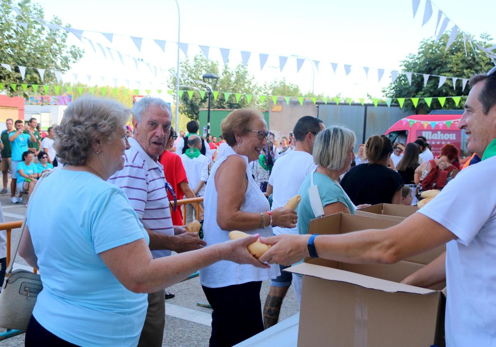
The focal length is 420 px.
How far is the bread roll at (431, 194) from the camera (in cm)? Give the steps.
Endpoints: (420, 194), (440, 191)
Physical size: about 16.6 cm
Size in the image = sqrt((440 - 420)^2 + (194 - 191)^2) = 20 px
Distance from the camera = focal length * physical size / size in the image = 420 * 16.6 / 20 = 348.6 cm
